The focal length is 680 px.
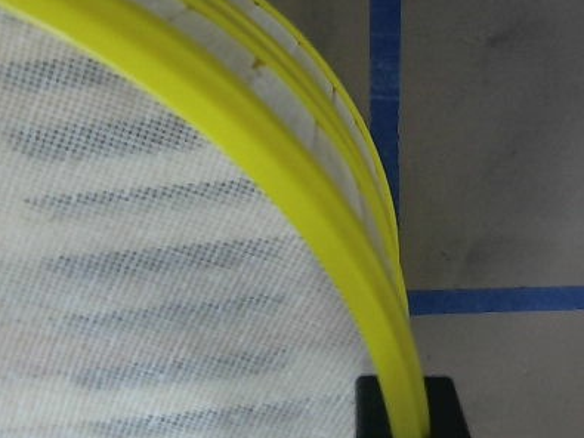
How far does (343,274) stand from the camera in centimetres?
12.7

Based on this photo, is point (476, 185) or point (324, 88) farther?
point (476, 185)

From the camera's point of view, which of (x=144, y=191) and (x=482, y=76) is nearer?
(x=144, y=191)

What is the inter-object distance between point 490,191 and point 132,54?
0.16 meters

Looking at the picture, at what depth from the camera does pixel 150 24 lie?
0.367ft

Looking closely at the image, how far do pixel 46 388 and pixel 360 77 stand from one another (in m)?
0.13

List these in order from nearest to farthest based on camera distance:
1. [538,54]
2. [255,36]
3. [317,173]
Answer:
[317,173] < [255,36] < [538,54]

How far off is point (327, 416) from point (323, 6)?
122 millimetres

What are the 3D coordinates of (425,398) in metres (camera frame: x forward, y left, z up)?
(0.137, -0.026, -0.036)

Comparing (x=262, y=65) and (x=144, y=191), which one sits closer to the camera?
(x=262, y=65)

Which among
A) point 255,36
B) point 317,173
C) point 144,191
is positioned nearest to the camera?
point 317,173

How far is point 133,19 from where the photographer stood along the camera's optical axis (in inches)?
4.36

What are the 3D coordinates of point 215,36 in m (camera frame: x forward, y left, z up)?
(0.126, 0.014, 0.034)

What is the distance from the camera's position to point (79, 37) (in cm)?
11.0

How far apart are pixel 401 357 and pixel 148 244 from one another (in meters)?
0.07

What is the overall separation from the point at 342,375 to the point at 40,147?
0.298 ft

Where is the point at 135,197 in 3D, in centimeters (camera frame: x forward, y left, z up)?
(16.9, 3.7, 0.5)

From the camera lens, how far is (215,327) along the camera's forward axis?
180 millimetres

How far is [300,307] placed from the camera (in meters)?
0.17

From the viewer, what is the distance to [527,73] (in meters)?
0.22

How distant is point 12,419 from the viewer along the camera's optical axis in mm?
201

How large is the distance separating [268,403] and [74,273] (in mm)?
60

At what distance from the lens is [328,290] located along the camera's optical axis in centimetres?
16.6
